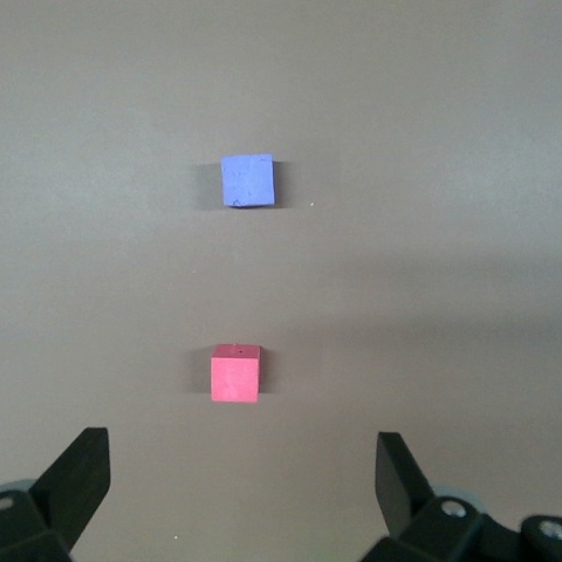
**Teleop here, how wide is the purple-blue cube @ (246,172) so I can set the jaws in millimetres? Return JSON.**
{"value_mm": 60}

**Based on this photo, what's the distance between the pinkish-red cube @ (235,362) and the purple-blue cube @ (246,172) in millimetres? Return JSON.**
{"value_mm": 237}

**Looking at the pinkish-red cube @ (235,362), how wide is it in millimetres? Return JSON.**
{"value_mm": 60}

